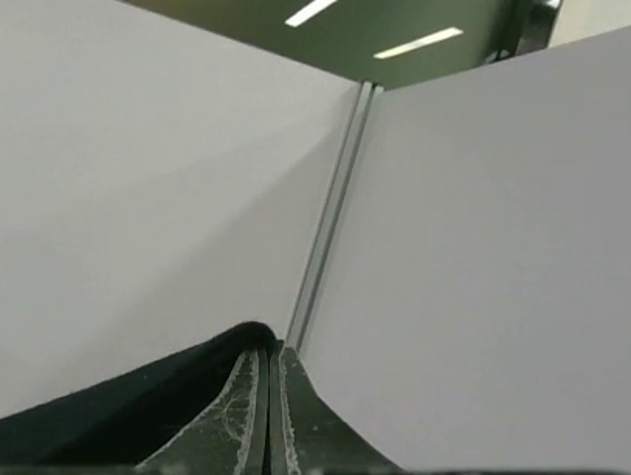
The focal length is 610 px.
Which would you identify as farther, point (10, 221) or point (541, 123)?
point (10, 221)

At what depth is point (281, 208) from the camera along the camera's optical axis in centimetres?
91.7

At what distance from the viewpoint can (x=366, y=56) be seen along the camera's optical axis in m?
2.448

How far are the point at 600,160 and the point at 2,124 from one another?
2.321 feet

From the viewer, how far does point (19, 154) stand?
0.795 meters

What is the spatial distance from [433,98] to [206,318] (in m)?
0.449

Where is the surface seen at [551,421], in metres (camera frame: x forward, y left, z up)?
(0.502, -0.194, -0.152)

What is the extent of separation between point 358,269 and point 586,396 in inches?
16.27

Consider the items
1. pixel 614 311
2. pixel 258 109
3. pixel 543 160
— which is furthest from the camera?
pixel 258 109

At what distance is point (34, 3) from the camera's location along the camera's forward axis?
2.548 feet

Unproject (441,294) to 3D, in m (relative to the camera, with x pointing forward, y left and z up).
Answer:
(0.679, -0.138, -0.064)

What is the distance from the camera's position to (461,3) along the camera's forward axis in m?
2.167

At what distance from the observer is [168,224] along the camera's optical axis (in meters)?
0.870

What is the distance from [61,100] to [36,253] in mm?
212

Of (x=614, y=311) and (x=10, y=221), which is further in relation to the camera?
(x=10, y=221)

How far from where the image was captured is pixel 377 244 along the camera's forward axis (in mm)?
829

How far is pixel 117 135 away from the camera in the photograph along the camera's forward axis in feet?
2.726

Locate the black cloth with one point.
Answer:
(19,436)
